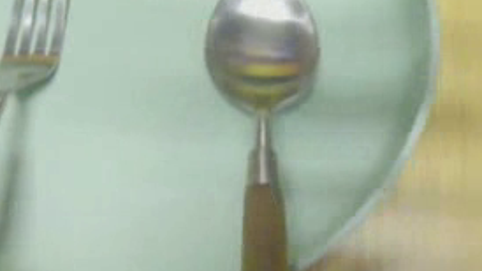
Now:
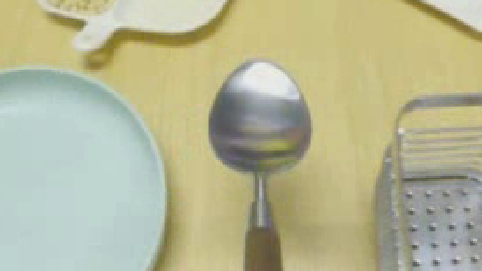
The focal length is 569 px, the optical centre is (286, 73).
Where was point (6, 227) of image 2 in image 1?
[125, 57]
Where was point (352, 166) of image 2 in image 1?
out of view
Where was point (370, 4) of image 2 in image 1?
out of view
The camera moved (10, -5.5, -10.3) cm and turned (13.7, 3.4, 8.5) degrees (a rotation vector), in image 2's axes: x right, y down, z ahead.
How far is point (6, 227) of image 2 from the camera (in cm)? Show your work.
Same point in image 1: (125, 57)
Lens distortion: too large to triangulate
Depth by eye ≈ 30.0 cm
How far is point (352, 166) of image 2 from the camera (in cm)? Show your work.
Same point in image 1: out of view, so can't triangulate
Depth by eye ≈ 32.7 cm
